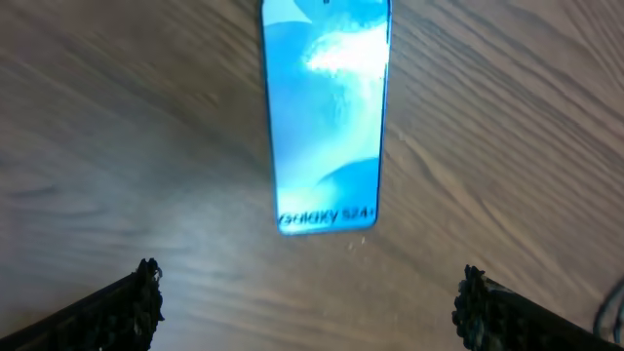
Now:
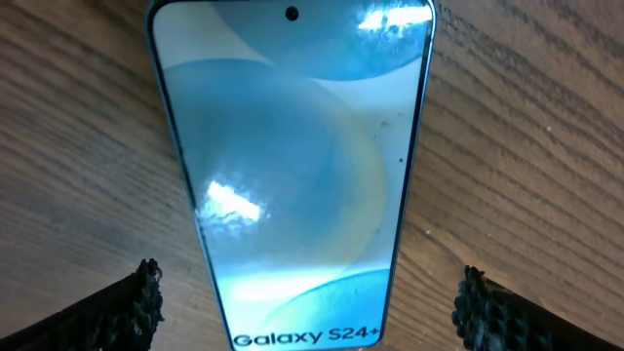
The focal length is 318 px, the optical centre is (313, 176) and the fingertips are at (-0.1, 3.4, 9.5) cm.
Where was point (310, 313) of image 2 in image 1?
[331, 193]
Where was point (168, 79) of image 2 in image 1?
[265, 32]
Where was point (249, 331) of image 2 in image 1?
[290, 210]
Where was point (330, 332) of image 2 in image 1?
[343, 213]
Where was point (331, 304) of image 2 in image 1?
[344, 185]
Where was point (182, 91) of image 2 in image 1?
[271, 40]
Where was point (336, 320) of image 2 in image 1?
[348, 199]
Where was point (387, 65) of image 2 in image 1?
[370, 25]
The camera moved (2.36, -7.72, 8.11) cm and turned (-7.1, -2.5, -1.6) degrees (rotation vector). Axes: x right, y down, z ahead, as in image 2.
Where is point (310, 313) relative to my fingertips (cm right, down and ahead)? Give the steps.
Same point in image 1: (331, 193)
Lens distortion: small
With the camera's turn undone = (331, 193) rotated by (7.1, 2.5, 1.6) degrees = (345, 154)
Parallax in y = 154 - 313 = -159 px
Pixels from centre = 154 - 176 = -22 px
Depth = (focal length * move down - pixels from centre * move ahead) / parallax = (318 * (-7.72) - (-22) * 8.11) / (-159) = (-2454.96 - (-178.42)) / (-159) = -2276.54 / (-159) = 14.3 cm
Right of the camera = (x - centre x) * depth / focal length = (310 - 313) * 14.3 / 318 = -0.1 cm
Down from the camera = (y - centre y) * depth / focal length = (313 - 176) * 14.3 / 318 = 6.2 cm
From the fingertips = (right, down, depth) - fingertips = (-0.1, 6.2, 14.3) - (-0.1, 3.4, 9.5) = (0.0, 2.8, 4.8) cm
Is that point where the fingertips would close? no
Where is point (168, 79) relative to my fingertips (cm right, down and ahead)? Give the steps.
Same point in image 1: (265, 32)
Lens distortion: small
With the camera's turn undone = (265, 32) rotated by (7.1, 2.5, 1.6) degrees = (281, -19)
Parallax in x = 281 - 168 = 113 px
Pixels from centre = 281 - 313 = -32 px
Depth = (focal length * move right - pixels from centre * move ahead) / parallax = (318 * 2.36 - (-32) * 8.11) / 113 = (750.48 - (-259.52)) / 113 = 1010 / 113 = 8.9 cm
Right of the camera = (x - centre x) * depth / focal length = (168 - 313) * 8.9 / 318 = -4.1 cm
Down from the camera = (y - centre y) * depth / focal length = (79 - 176) * 8.9 / 318 = -2.7 cm
From the fingertips = (right, down, depth) - fingertips = (-4.1, -2.7, 8.9) - (-0.1, 3.4, 9.5) = (-4.0, -6.1, -0.6) cm
Is that point where the fingertips would close? no
